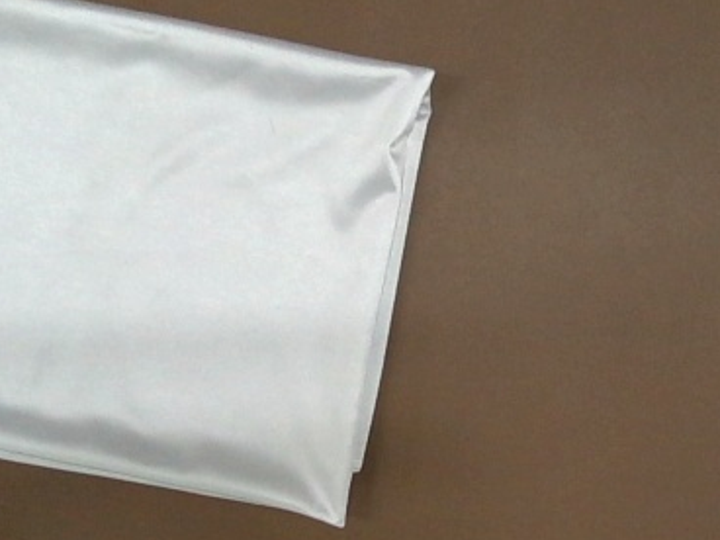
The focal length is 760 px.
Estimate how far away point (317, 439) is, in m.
0.580
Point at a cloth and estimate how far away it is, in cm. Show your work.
Pixel: (110, 231)
Edge pixels: (39, 461), (125, 12)
Size in pixels = sqrt((125 - 39)**2 + (461 - 12)**2) = 457 px
Physical size ~ 34.7 cm
Depth = focal length * physical size / size in pixels = 760 * 34.7 / 457 = 57.7 cm
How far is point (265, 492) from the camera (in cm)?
58.2
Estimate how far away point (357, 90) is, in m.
0.556
